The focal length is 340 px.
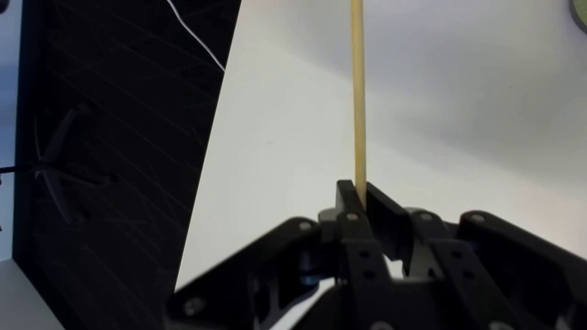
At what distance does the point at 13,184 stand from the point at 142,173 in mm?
1380

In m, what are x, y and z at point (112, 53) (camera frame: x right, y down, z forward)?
(-0.843, -0.519, 1.553)

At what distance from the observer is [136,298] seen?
188.2 centimetres

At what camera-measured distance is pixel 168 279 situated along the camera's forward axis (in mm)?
1693

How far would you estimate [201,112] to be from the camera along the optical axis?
132.3 cm

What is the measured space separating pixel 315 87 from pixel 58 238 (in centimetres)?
265.8

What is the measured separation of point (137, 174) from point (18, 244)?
68.15 inches

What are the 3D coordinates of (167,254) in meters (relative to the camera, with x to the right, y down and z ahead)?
(-0.628, 0.433, 1.654)

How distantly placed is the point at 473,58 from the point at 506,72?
0.060ft

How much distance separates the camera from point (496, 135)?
7.39 inches

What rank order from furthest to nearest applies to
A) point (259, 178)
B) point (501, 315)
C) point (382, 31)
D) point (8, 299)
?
point (8, 299) > point (259, 178) > point (382, 31) > point (501, 315)

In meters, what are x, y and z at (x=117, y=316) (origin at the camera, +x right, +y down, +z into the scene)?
(-1.072, 0.908, 2.031)

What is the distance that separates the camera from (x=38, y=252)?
2492 mm

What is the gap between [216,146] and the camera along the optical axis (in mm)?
296

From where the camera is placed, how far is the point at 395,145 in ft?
0.712

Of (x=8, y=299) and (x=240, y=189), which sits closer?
(x=240, y=189)

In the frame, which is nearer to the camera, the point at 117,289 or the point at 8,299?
the point at 117,289

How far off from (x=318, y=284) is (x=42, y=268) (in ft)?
10.239

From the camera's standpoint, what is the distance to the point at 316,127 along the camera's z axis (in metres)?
0.244

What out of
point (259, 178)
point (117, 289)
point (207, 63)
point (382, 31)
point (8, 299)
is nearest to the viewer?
point (382, 31)

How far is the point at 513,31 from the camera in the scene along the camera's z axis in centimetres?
17.6

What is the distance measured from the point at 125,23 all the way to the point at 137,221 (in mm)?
949

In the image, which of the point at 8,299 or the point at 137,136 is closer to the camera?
the point at 137,136
